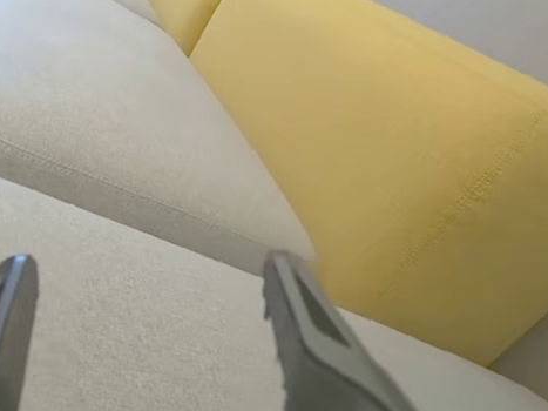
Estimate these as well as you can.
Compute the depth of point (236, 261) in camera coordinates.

Approx. 29.5 inches

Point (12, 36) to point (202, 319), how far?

Approx. 23.7 inches

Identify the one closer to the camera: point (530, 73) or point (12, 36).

Point (12, 36)

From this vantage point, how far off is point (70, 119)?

Approx. 26.1 inches

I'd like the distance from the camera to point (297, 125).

Approx. 43.5 inches

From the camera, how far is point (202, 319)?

Approx. 16.5 inches

